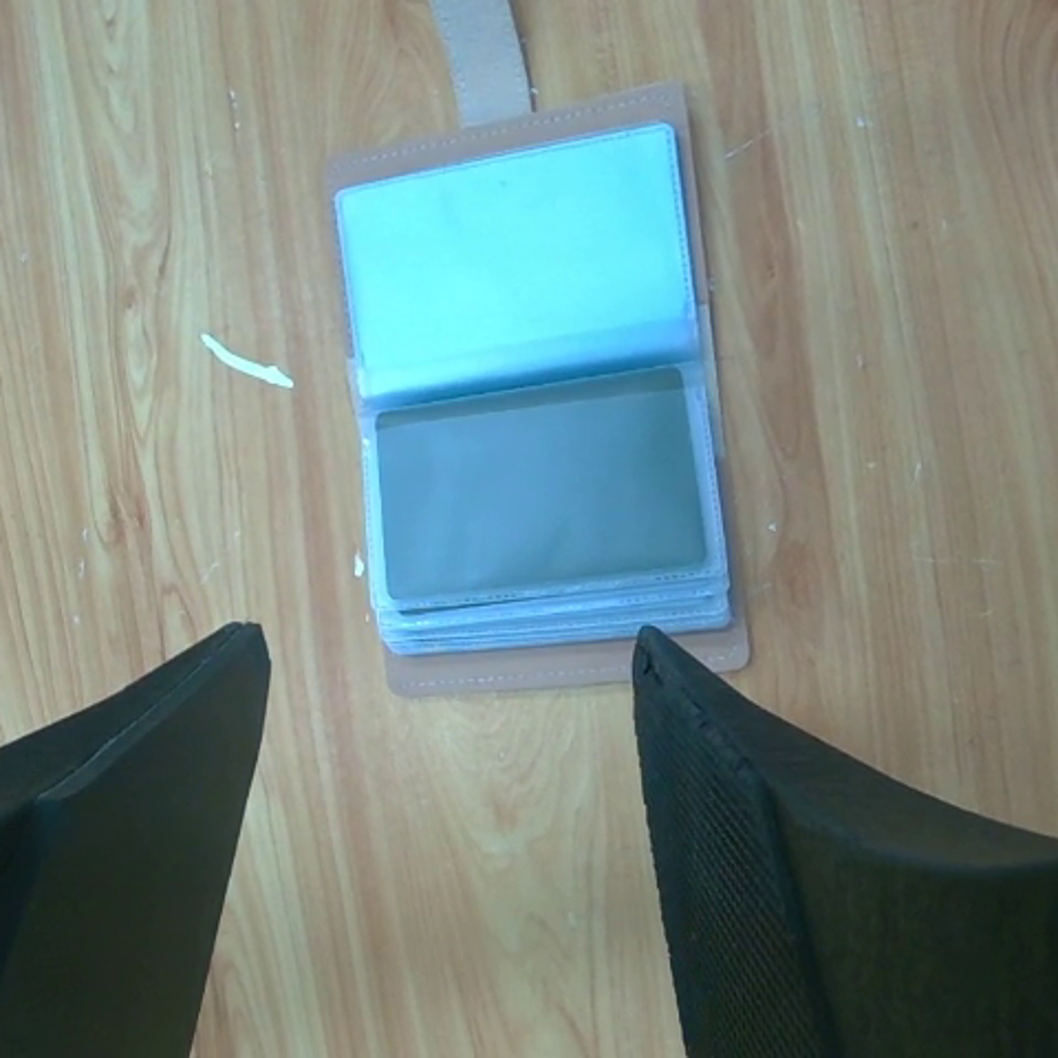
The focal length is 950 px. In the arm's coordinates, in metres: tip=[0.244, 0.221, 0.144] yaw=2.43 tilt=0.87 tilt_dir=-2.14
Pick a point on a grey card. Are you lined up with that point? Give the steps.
Grey card: pixel (545, 474)
Spot straight below the gripper: (521, 595)
Error right in the image ~ 0.006 m
Error up in the image ~ 0.031 m
Image right, in the arm's axes = (cos(yaw), sin(yaw)) = (cos(2.43), sin(2.43)) = (-0.757, 0.653)
Image up, in the arm's axes = (-sin(yaw), cos(yaw)) = (-0.653, -0.757)
Move = error right * image right + error up * image up = 0.006 * (-0.757, 0.653) + 0.031 * (-0.653, -0.757) = (-0.025, -0.020) m
New position = tip + move = (0.244, 0.221) + (-0.025, -0.020) = (0.219, 0.201) m
Distance to move = sqrt((-0.025)**2 + (-0.020)**2) = 0.032 m
Lined up (within 0.02 m)? 0.032 >= 0.02, so no
